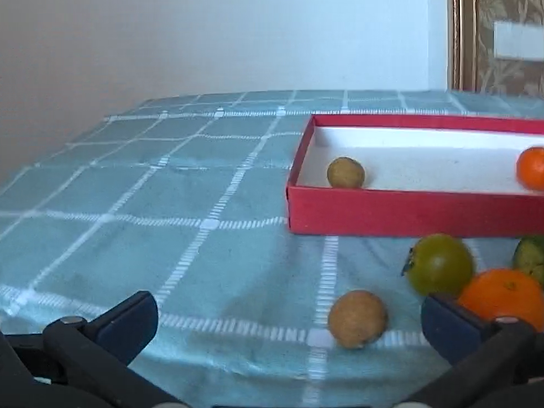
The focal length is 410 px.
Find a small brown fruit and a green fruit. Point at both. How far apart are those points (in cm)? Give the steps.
Small brown fruit: pixel (356, 318), depth: about 17.0 cm
Green fruit: pixel (439, 263), depth: about 19.0 cm
Offset in the image plane: about 4.8 cm
Depth offset = 19.0 - 17.0 = 2.0 cm
Straight-line distance = sqrt(offset in the image plane^2 + depth offset^2) = sqrt(4.8^2 + 2.0^2) = 5.2 cm
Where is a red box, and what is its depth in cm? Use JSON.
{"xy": [439, 173], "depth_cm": 34.8}
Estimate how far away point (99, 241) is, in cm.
27.3
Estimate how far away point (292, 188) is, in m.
0.255
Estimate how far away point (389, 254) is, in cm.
24.7
